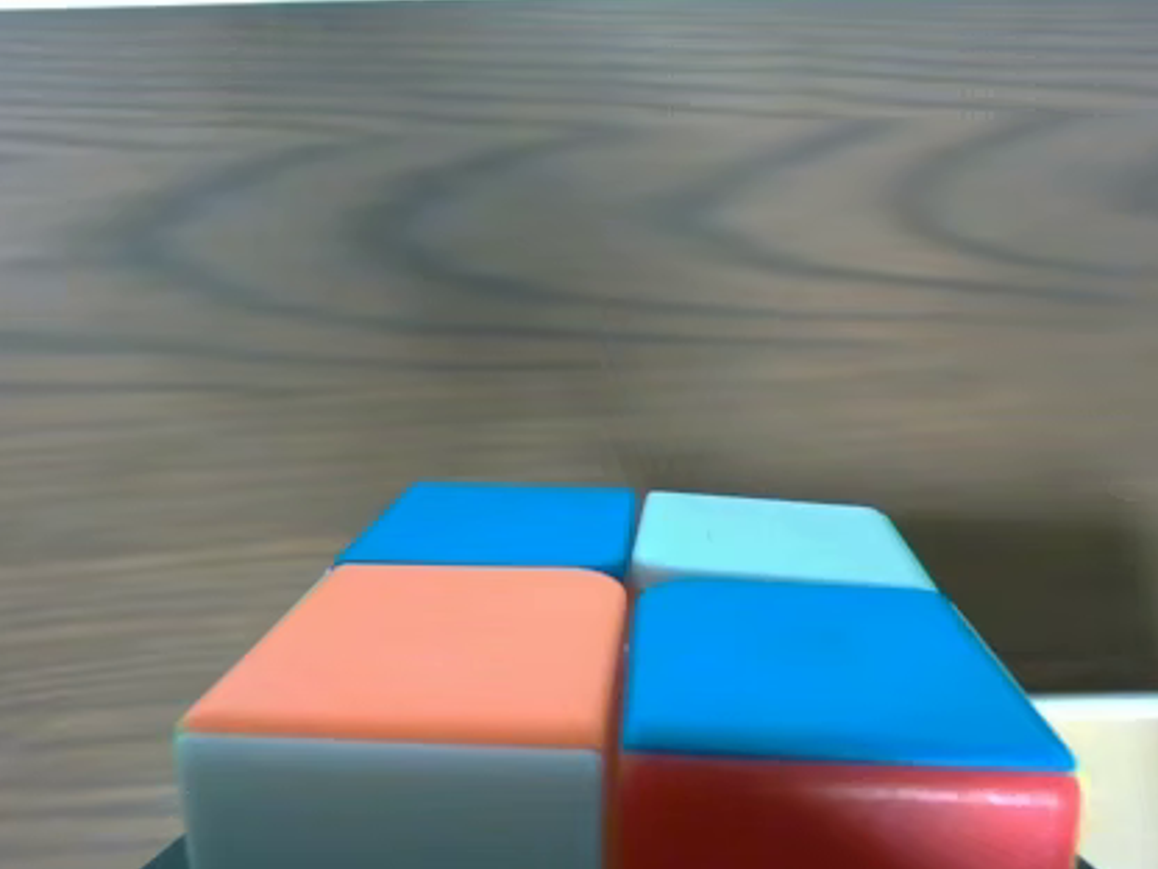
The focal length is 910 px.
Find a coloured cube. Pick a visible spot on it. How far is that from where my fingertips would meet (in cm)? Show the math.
Where the fingertips would meet: at (598, 765), depth: about 9.5 cm
Coloured cube: at (708, 536), depth: about 8.8 cm
Ahead = object depth - fingertip depth = 8.8 - 9.5 = -0.7 cm
Right of the fingertips: about 1.1 cm
Down from the fingertips: about -2.5 cm
Distance = sqrt(ahead^2 + right^2 + down^2) = sqrt((-0.7)^2 + 1.1^2 + (-2.5)^2) = 2.8 cm
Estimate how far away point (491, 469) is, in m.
0.30
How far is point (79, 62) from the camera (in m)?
0.33
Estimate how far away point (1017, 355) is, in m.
0.34
